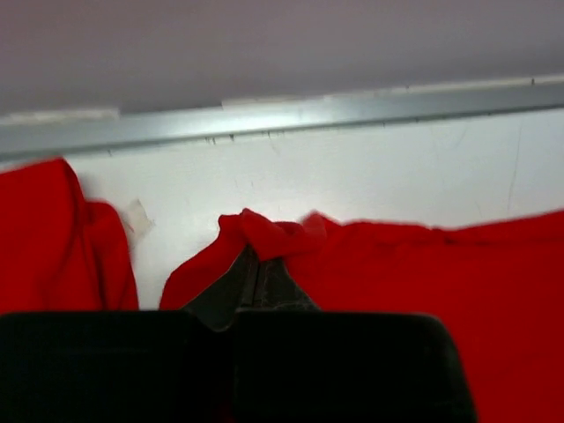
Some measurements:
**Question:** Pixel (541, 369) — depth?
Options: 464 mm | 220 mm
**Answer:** 220 mm

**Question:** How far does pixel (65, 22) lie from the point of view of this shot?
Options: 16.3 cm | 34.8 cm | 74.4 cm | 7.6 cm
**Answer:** 16.3 cm

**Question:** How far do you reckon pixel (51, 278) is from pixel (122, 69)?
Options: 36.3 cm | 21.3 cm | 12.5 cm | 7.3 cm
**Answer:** 12.5 cm

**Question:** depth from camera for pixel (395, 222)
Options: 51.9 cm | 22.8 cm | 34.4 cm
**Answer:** 22.8 cm

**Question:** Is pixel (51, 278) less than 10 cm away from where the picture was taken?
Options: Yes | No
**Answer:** No

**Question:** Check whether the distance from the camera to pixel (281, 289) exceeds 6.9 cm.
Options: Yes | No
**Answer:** Yes

